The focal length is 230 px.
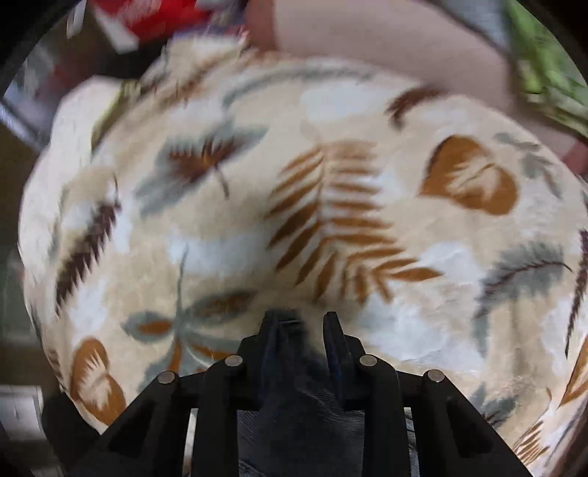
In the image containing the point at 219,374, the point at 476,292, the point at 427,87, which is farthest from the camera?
the point at 427,87

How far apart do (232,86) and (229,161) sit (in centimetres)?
17.2

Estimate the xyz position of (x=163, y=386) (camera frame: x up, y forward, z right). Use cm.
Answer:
(-4.4, 5.8, -4.5)

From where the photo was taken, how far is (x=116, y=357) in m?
0.163

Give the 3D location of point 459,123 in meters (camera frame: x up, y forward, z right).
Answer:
(0.180, 0.201, 0.216)

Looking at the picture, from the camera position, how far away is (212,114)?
0.788 feet

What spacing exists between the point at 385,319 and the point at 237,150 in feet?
0.696

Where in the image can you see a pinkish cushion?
(386, 40)

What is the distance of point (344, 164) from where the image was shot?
19.4cm

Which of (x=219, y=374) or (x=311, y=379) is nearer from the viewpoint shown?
(x=219, y=374)

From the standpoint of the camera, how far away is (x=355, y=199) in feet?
0.601

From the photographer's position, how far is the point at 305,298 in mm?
165

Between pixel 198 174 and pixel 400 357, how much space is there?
251 mm

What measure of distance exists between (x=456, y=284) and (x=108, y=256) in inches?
14.02

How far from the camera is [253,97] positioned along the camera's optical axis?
24.0cm

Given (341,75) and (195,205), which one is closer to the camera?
(195,205)

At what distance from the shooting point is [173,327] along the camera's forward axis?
0.168 meters

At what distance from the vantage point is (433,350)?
0.138m
